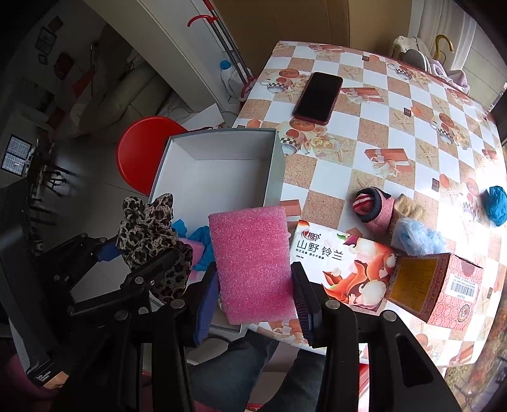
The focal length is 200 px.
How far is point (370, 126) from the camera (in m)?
0.317
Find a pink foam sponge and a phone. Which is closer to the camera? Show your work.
Pink foam sponge: at (249, 239), depth ~ 10.7 cm
Phone: at (317, 100), depth ~ 35.0 cm
Compare the depths: 10.7 < 35.0
Closer: pink foam sponge
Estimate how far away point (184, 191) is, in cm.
39.3
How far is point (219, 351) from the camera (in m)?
0.722
